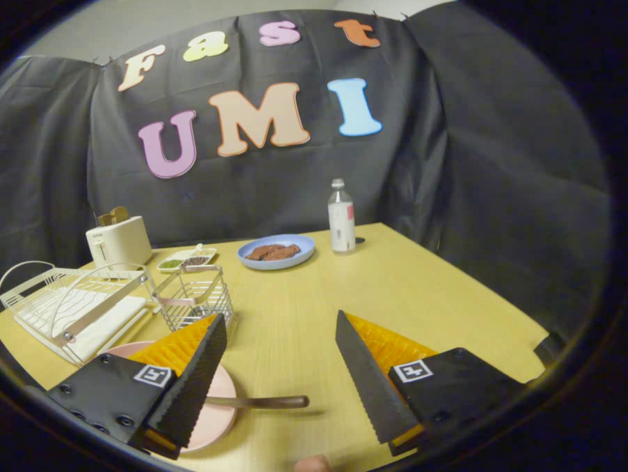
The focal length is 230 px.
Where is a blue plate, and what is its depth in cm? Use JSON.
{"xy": [304, 242], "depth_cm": 60.7}
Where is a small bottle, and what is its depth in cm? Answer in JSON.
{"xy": [342, 222], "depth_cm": 52.2}
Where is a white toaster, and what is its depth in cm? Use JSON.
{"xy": [119, 240], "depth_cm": 49.9}
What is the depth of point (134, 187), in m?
0.86
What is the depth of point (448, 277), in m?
0.34
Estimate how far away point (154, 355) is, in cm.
8.3
